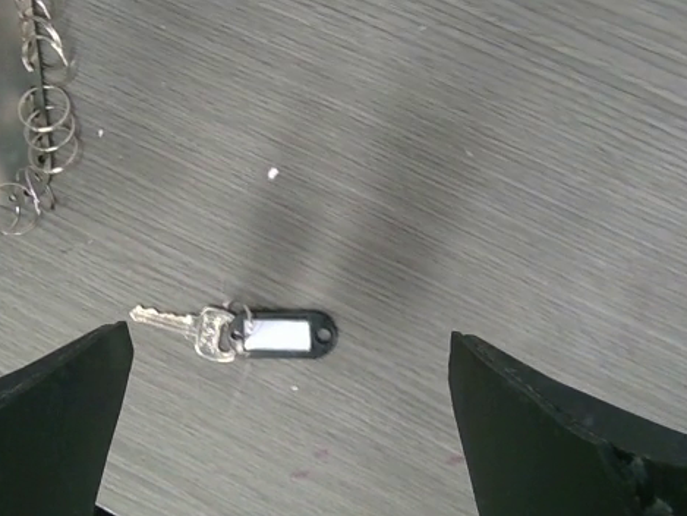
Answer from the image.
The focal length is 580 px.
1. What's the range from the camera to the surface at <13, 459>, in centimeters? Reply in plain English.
Relative to the camera, the surface at <13, 459> sits at a depth of 8.5 centimeters.
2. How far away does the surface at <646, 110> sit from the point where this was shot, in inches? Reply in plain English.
In camera coordinates, the surface at <646, 110> has a depth of 9.2 inches.
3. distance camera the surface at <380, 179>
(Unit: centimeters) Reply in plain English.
The depth of the surface at <380, 179> is 24.4 centimeters.
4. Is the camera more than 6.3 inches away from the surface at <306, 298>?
Yep.
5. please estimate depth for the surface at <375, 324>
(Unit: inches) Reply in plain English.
Seen from the camera, the surface at <375, 324> lies at a depth of 9.9 inches.
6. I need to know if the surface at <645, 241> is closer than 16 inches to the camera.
Yep.
